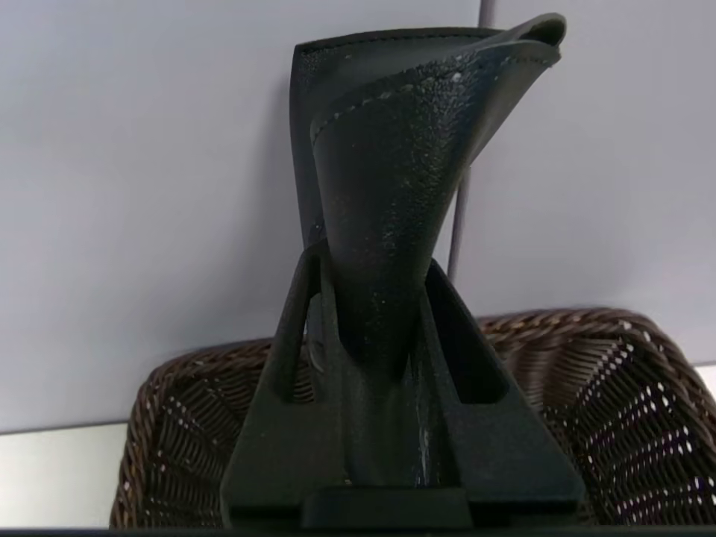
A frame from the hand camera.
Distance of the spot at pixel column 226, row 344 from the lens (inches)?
Approx. 11.2 in
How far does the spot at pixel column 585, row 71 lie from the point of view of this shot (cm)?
Approx. 16.5 cm
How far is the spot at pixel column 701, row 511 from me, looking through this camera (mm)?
Approx. 237 mm
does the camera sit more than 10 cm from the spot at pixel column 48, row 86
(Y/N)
Y
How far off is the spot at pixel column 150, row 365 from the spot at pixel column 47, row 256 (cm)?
Approx. 11.3 cm
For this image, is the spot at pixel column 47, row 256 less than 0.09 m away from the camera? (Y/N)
N
